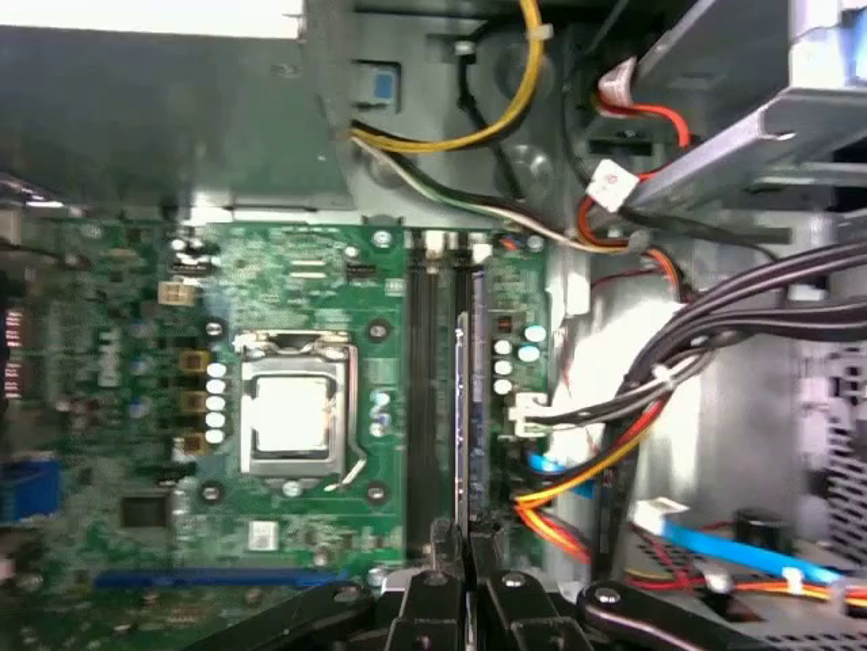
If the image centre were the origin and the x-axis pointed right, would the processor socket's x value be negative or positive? negative
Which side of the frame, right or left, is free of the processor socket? right
